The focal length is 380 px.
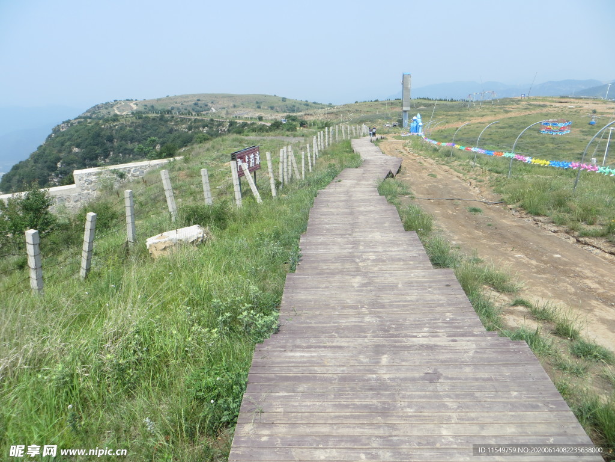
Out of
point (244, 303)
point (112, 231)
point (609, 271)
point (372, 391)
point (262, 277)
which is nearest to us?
point (372, 391)

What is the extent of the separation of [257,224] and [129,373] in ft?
15.8

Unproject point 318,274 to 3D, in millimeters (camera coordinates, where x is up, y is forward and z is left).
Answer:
(-574, 4992, -139)

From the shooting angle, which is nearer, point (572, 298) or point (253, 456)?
point (253, 456)

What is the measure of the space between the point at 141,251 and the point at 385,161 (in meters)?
11.6

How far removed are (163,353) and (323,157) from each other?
1640 cm

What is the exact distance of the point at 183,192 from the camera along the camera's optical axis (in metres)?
15.3

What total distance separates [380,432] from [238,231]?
5.71m

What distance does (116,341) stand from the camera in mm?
3570

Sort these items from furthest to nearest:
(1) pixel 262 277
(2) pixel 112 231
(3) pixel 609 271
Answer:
(2) pixel 112 231 > (3) pixel 609 271 > (1) pixel 262 277

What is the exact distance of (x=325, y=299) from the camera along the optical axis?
4.32 meters

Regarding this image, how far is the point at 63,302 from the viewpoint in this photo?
436 centimetres

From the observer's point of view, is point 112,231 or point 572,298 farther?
point 112,231

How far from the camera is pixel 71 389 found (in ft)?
10.2

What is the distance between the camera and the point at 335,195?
32.0 ft

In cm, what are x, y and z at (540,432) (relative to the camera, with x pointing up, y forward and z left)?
(-134, 252, -156)

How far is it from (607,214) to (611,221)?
64cm

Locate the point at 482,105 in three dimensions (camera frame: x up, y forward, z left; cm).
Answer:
(2564, 7750, -3585)

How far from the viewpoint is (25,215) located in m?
12.2

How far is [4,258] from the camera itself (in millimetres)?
9266

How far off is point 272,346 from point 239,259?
97.2 inches

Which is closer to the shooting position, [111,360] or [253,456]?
[253,456]

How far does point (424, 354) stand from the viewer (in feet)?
10.8
